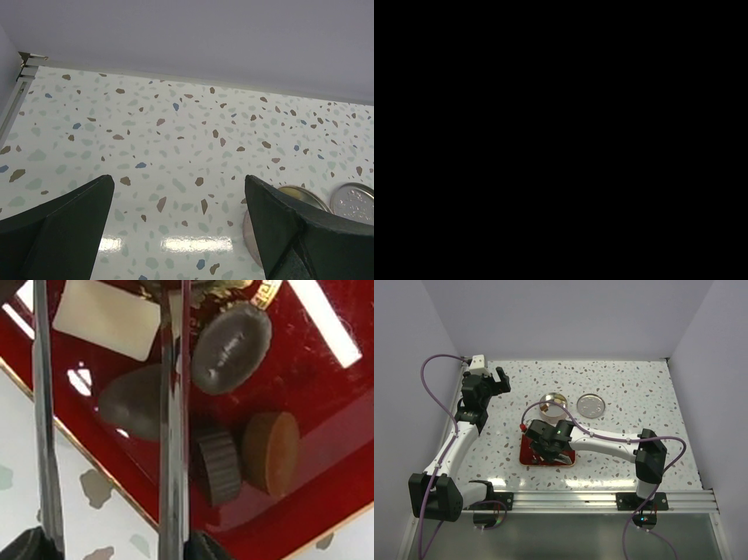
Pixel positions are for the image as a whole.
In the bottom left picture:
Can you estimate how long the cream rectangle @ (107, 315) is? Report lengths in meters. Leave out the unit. 0.036
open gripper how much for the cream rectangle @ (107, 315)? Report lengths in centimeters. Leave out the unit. 2.1
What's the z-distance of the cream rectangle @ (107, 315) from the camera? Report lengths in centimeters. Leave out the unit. 20.1
